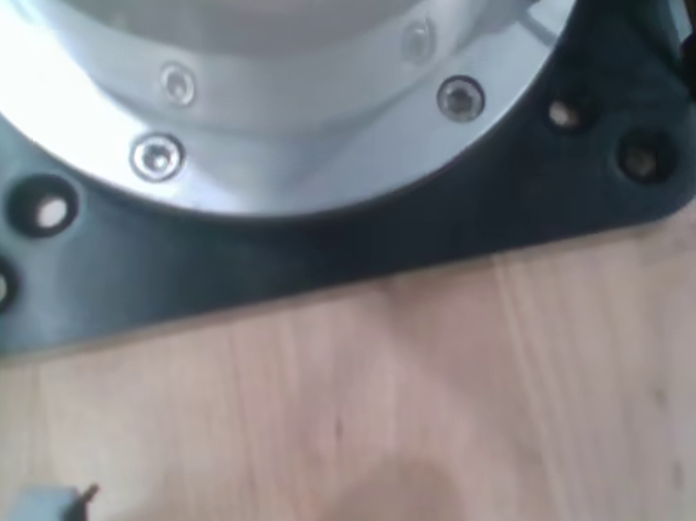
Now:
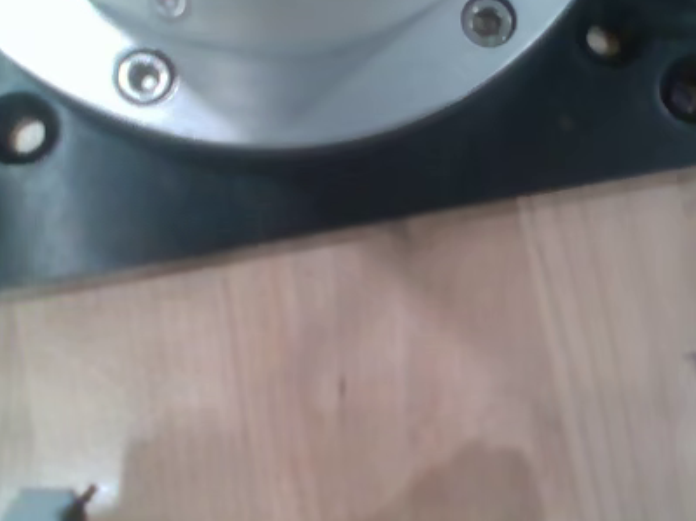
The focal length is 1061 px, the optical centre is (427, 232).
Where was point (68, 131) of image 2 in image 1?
[87, 206]
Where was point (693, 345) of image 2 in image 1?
[657, 383]
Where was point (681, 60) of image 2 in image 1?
[633, 127]
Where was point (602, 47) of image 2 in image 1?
[563, 120]
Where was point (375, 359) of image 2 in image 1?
[368, 404]
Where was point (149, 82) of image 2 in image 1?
[161, 162]
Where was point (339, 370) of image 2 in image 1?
[335, 415]
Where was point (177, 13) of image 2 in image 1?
[185, 100]
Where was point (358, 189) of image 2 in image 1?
[348, 249]
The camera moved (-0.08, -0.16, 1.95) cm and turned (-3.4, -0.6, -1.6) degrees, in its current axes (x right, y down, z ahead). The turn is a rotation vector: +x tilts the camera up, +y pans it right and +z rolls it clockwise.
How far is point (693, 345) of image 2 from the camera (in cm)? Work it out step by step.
In image 1: (657, 383)
Lens distortion: small
With the camera's turn undone = (657, 383) rotated by (3.4, 0.6, 1.6) degrees = (664, 326)
Shift in x = 664 - 693 = -29 px
Pixels from centre = 664 - 427 = 237 px
Depth = (focal length * move right - pixels from centre * move ahead) / shift = (1061 * (-0.08) - 237 * 1.95) / (-29) = (-84.88 - 462.15) / (-29) = -547.03 / (-29) = 18.9 cm
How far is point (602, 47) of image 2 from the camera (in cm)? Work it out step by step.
In image 1: (563, 120)
Lens distortion: small
With the camera's turn undone = (563, 120) rotated by (3.4, 0.6, 1.6) degrees = (579, 60)
Shift in x = 579 - 602 = -23 px
Pixels from centre = 579 - 427 = 152 px
Depth = (focal length * move right - pixels from centre * move ahead) / shift = (1061 * (-0.08) - 152 * 1.95) / (-23) = (-84.88 - 296.4) / (-23) = -381.28 / (-23) = 16.6 cm
